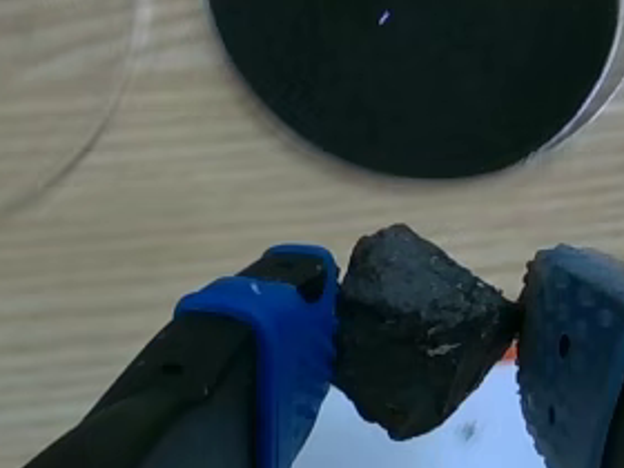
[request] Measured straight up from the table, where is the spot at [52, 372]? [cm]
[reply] Its height is 0.0 cm.
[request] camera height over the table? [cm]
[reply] The camera is at 18.1 cm.
